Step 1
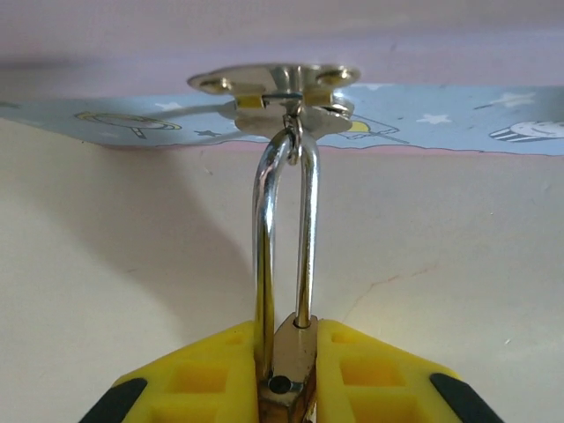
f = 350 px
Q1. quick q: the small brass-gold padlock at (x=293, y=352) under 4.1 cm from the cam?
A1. nope

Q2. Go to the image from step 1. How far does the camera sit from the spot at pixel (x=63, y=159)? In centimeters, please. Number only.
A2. 12.9

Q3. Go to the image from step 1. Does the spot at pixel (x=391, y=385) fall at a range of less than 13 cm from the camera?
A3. yep

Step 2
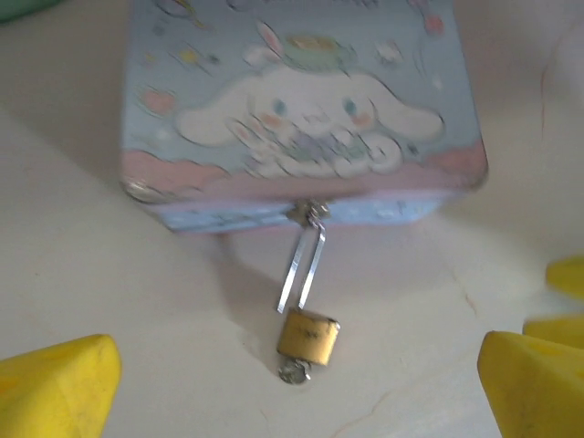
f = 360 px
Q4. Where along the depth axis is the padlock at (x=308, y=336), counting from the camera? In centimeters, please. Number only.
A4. 20.3

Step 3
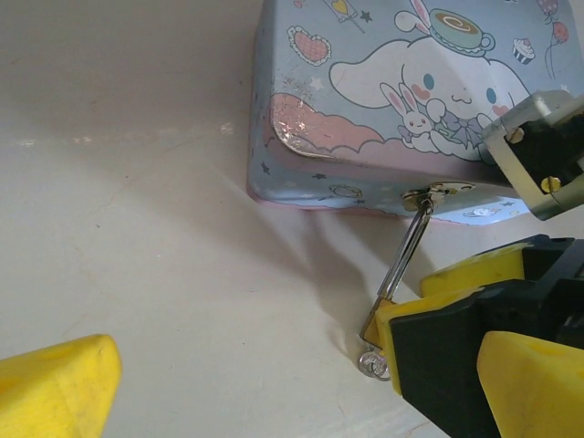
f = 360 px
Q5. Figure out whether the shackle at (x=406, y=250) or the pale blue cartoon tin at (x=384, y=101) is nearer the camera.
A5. pale blue cartoon tin

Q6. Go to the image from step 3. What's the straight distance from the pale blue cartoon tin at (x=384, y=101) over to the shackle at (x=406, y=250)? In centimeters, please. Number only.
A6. 7.7

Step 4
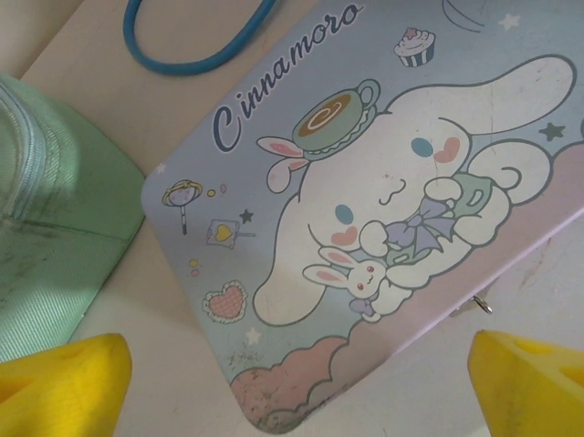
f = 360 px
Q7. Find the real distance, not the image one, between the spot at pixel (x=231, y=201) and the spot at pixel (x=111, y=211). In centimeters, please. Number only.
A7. 14.4

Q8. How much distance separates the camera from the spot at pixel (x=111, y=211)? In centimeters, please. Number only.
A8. 25.1

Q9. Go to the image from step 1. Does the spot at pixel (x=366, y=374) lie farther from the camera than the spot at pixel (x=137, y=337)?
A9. nope

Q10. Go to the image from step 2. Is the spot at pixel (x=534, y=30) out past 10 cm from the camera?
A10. yep

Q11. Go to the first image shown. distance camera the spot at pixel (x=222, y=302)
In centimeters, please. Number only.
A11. 11.5

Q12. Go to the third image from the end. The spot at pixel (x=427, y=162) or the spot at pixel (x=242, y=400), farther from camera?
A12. spot at pixel (x=242, y=400)

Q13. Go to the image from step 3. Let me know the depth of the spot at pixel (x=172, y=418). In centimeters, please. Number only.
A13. 16.5

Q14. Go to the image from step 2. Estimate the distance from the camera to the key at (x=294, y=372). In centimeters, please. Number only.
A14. 21.0

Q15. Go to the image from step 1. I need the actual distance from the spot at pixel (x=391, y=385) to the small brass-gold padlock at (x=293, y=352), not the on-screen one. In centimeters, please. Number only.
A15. 2.3

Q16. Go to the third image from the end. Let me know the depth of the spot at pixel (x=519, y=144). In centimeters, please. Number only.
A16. 26.7

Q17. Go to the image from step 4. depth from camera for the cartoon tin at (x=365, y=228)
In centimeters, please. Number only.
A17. 12.3

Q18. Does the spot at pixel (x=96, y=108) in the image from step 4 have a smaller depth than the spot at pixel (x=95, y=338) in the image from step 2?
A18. nope

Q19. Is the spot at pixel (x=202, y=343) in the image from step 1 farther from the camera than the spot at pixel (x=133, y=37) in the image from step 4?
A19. nope

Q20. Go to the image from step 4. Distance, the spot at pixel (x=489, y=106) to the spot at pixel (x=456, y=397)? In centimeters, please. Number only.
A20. 12.7

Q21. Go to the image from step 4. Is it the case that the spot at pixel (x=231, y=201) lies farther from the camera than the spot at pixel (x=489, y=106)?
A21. yep

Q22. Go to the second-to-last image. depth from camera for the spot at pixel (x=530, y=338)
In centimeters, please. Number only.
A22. 8.4

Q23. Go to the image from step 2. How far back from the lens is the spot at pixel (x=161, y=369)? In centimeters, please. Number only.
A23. 20.4

